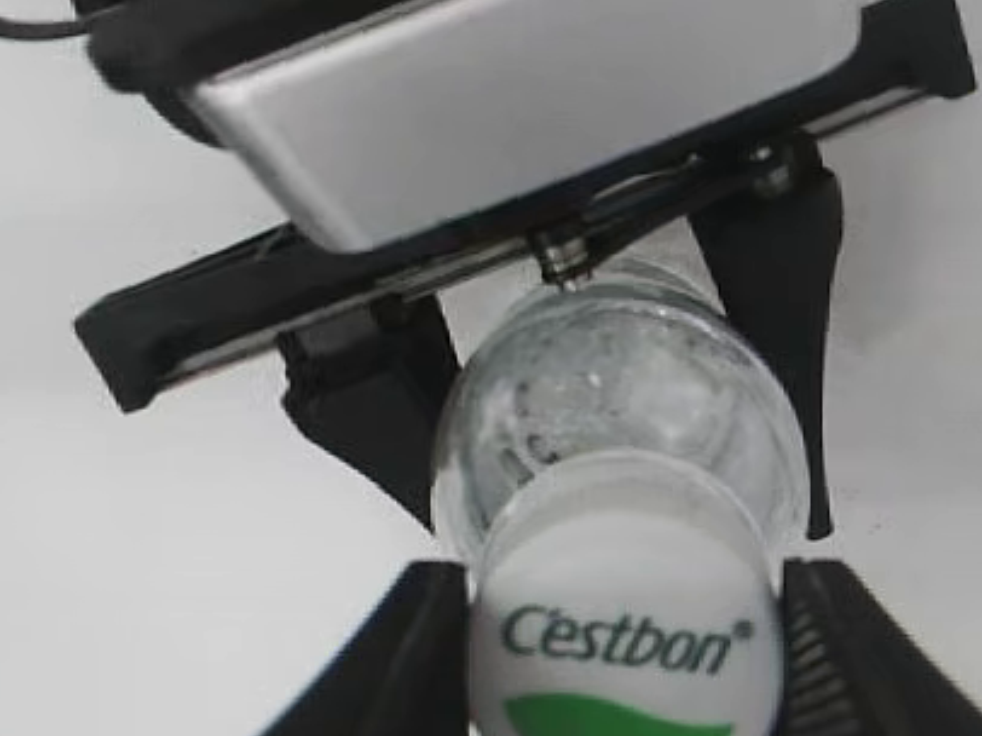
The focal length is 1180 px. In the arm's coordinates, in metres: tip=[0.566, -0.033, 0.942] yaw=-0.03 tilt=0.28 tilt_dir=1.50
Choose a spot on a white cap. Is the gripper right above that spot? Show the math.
White cap: pixel (625, 647)
Spot straight below the gripper: (628, 652)
Error right in the image ≈ 0.000 m
Error up in the image ≈ 0.005 m
Image right, in the arm's axes = (cos(yaw), sin(yaw)) = (cos(-0.03), sin(-0.03)) = (1.000, -0.030)
Image up, in the arm's axes = (-sin(yaw), cos(yaw)) = (0.030, 1.000)
Move = error right × image right + error up × image up = 0.000 × (1.000, -0.030) + 0.005 × (0.030, 1.000) = (0.000, 0.005) m
Goal = tip + move = (0.566, -0.033) + (0.000, 0.005) = (0.566, -0.028) m
Distance to move = √(0.000² + 0.005²) = 0.005 m
Lined up (within 0.02 m)? 0.005 < 0.02, so yes
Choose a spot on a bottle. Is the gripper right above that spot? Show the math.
Bottle: pixel (620, 466)
Spot straight below the gripper: (628, 652)
Error right in the image ≈ -0.001 m
Error up in the image ≈ 0.019 m
Image right, in the arm's axes = (cos(yaw), sin(yaw)) = (cos(-0.03), sin(-0.03)) = (1.000, -0.030)
Image up, in the arm's axes = (-sin(yaw), cos(yaw)) = (0.030, 1.000)
Move = error right × image right + error up × image up = -0.001 × (1.000, -0.030) + 0.019 × (0.030, 1.000) = (0.000, 0.019) m
Goal = tip + move = (0.566, -0.033) + (0.000, 0.019) = (0.566, -0.014) m
Distance to move = √(0.000² + 0.019²) = 0.019 m
Lined up (within 0.02 m)? 0.019 < 0.02, so yes
